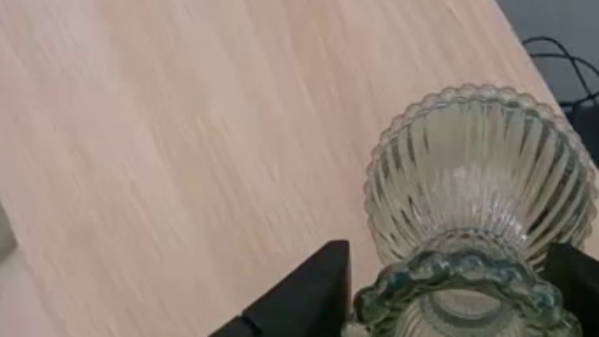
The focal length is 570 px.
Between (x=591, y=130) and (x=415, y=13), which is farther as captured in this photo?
(x=591, y=130)

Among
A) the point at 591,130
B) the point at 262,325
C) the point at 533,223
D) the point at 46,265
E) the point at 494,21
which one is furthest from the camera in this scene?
the point at 591,130

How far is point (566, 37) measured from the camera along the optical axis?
1131mm

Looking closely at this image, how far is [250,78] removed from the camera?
8.51 inches

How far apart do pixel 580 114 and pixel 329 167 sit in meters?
0.56

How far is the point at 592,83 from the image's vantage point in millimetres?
1098

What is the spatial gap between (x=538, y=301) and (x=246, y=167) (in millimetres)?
144

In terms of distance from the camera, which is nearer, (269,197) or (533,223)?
(533,223)

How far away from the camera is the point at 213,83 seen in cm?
21.9

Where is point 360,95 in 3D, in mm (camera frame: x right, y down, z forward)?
(23, -26, 206)

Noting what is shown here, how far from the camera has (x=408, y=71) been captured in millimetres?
203

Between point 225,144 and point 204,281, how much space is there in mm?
49

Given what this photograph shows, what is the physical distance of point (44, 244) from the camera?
0.22 metres

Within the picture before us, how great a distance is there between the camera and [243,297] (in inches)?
8.05

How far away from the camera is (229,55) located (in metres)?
0.22

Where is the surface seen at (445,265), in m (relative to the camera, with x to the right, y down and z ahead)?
(0.022, 0.015, 0.084)

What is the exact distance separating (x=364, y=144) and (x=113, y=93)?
0.10m
